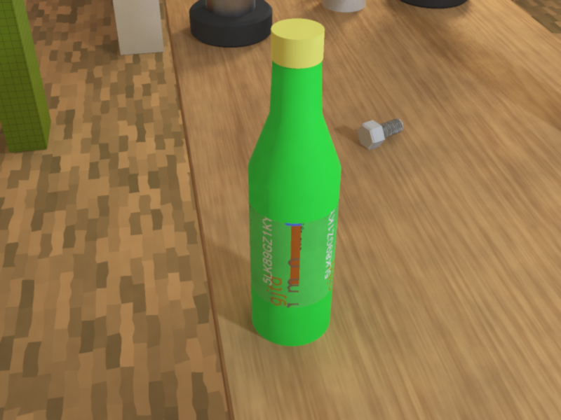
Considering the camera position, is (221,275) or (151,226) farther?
(151,226)

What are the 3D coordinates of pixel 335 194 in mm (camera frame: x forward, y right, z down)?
(437, 35, -10)

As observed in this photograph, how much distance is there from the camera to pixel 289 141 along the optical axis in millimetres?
408

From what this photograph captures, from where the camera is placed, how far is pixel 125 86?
2146 millimetres

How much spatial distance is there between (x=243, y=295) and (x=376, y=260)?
119 millimetres

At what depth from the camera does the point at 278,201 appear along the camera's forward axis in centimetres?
42.3

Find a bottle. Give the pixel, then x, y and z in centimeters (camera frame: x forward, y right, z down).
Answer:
(294, 194), at (41.8, 0.8, -0.9)

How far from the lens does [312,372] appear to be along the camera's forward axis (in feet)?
1.582

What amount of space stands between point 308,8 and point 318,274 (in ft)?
2.160

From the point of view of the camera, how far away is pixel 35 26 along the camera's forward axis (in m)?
2.512

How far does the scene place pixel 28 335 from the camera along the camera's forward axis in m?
1.323

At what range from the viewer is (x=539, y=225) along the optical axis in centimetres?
61.7

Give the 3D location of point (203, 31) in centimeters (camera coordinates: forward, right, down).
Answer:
(90.8, -10.3, -23.6)

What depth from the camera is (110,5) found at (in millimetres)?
2681

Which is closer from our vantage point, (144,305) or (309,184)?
(309,184)

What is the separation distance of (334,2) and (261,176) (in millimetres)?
660

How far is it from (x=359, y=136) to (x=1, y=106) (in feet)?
4.318
